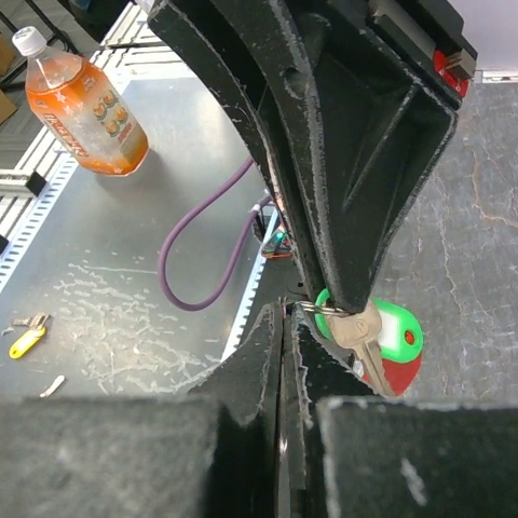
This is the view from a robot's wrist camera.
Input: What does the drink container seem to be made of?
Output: It seems to be made of clear plastic.
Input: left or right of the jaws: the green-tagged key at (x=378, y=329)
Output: Right
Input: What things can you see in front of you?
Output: I can see a bottle of orange drink, a purple cable, a key with a yellow head, and keys with green and red tags, along with my black gripper.
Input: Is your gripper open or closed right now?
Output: It looks nearly closed, with the fingertips close together around a key ring.
